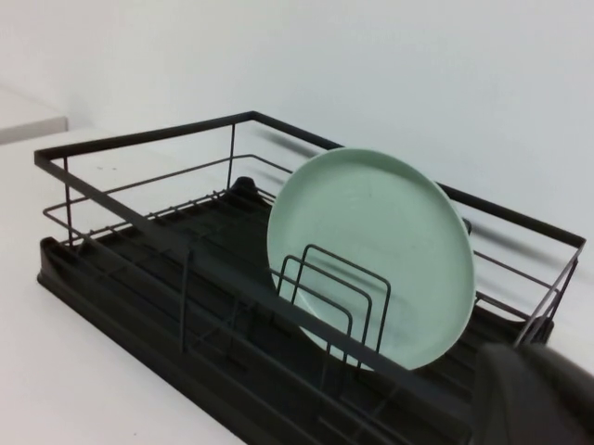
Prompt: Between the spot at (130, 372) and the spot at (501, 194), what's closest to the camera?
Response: the spot at (130, 372)

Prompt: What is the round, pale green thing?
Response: It is a plate.

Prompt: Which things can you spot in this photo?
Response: A dish rack, a plate, a white surface and a wall

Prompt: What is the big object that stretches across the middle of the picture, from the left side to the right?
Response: A black wire dish rack

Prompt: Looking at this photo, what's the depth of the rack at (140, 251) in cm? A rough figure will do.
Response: 57 cm

